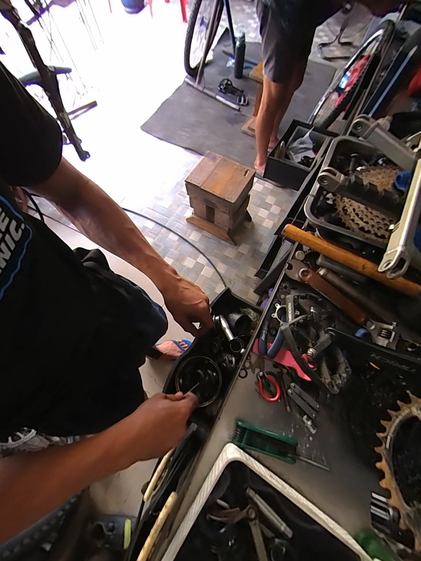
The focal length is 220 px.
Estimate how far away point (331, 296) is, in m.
0.45
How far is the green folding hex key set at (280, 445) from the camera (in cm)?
37.5
